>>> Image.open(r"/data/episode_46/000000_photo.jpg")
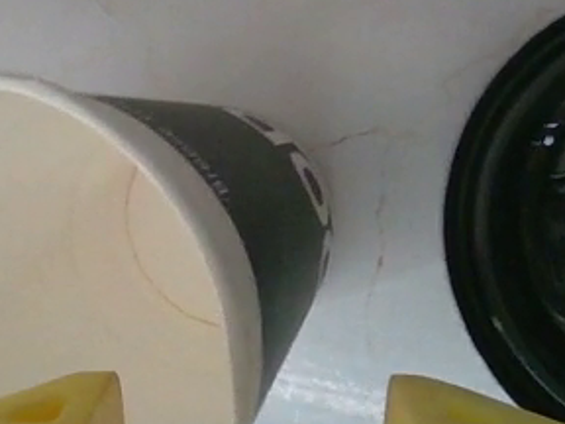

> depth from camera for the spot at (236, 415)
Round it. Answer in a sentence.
From the viewpoint of this photo, the spot at (236, 415) is 11 cm away.
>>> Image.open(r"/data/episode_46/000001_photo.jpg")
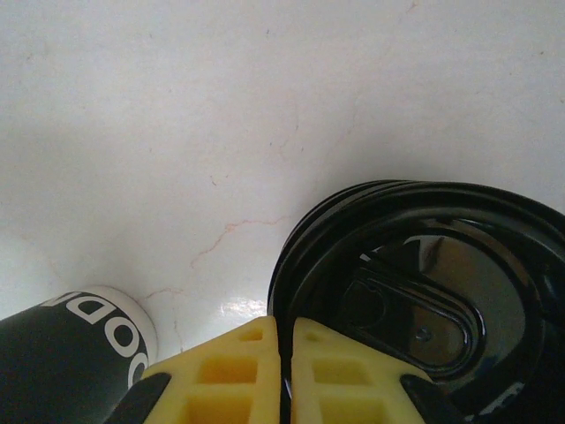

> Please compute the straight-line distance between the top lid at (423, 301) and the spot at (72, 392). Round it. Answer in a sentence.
The top lid at (423, 301) and the spot at (72, 392) are 13 cm apart.
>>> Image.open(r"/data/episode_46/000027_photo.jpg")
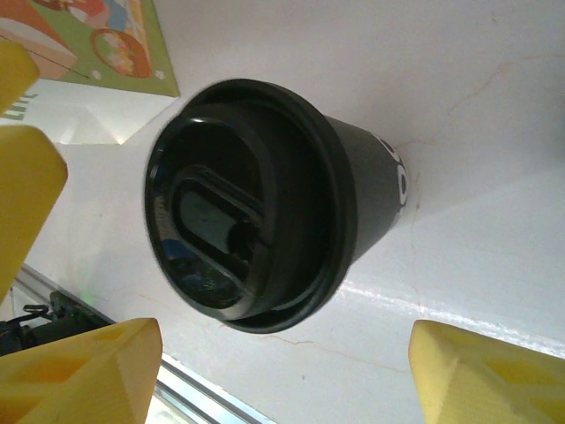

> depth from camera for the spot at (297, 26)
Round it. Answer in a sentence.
The z-distance from the camera to the spot at (297, 26) is 22 cm.
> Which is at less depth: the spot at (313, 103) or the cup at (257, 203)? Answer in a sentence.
Depth-wise, of the spot at (313, 103) and the cup at (257, 203), the nearer is the cup at (257, 203).
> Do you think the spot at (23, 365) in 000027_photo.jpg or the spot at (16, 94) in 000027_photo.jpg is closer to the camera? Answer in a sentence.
Between the spot at (23, 365) in 000027_photo.jpg and the spot at (16, 94) in 000027_photo.jpg, the one more in the foreground is the spot at (23, 365) in 000027_photo.jpg.
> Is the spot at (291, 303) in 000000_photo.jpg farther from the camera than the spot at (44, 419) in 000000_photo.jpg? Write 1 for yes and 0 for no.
1
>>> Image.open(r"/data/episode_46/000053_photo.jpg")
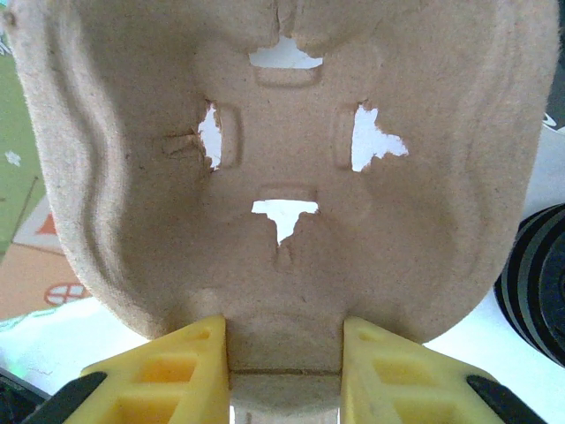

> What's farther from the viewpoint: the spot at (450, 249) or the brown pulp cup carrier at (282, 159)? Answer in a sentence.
Of the spot at (450, 249) and the brown pulp cup carrier at (282, 159), the one farther from the camera is the brown pulp cup carrier at (282, 159).
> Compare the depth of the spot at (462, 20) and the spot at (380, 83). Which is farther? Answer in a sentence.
Of the spot at (462, 20) and the spot at (380, 83), the camera is farther from the spot at (380, 83).
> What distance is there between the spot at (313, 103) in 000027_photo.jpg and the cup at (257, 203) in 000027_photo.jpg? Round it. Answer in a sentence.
A straight line from the spot at (313, 103) in 000027_photo.jpg to the cup at (257, 203) in 000027_photo.jpg would be 14 cm long.
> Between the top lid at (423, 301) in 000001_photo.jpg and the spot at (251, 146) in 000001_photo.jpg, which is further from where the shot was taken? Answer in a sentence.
Comparing how far the spot at (251, 146) in 000001_photo.jpg and the top lid at (423, 301) in 000001_photo.jpg are from the camera, the farther is the spot at (251, 146) in 000001_photo.jpg.
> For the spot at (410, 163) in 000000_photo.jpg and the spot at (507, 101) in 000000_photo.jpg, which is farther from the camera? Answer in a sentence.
Seen from the camera, of the spot at (410, 163) in 000000_photo.jpg and the spot at (507, 101) in 000000_photo.jpg the further one is the spot at (410, 163) in 000000_photo.jpg.
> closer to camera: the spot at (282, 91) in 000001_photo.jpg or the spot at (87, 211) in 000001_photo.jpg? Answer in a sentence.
Between the spot at (282, 91) in 000001_photo.jpg and the spot at (87, 211) in 000001_photo.jpg, the one more in the foreground is the spot at (282, 91) in 000001_photo.jpg.
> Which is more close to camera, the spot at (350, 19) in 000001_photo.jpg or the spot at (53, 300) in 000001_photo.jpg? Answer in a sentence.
Checking the spot at (350, 19) in 000001_photo.jpg against the spot at (53, 300) in 000001_photo.jpg, the one with less depth is the spot at (350, 19) in 000001_photo.jpg.
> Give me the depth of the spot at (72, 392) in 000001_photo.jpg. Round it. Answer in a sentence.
The spot at (72, 392) in 000001_photo.jpg is at a depth of 13 cm.
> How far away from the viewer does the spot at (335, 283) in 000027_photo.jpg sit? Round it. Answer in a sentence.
From the look of it, the spot at (335, 283) in 000027_photo.jpg is 10 cm from the camera.
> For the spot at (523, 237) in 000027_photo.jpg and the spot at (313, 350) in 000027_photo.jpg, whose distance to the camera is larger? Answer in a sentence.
Between the spot at (523, 237) in 000027_photo.jpg and the spot at (313, 350) in 000027_photo.jpg, the more distant from the lens is the spot at (313, 350) in 000027_photo.jpg.
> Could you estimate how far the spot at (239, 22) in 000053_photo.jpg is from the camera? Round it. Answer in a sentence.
The spot at (239, 22) in 000053_photo.jpg has a depth from the camera of 9 cm.
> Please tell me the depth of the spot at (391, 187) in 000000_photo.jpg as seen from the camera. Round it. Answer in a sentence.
The spot at (391, 187) in 000000_photo.jpg has a depth from the camera of 21 cm.
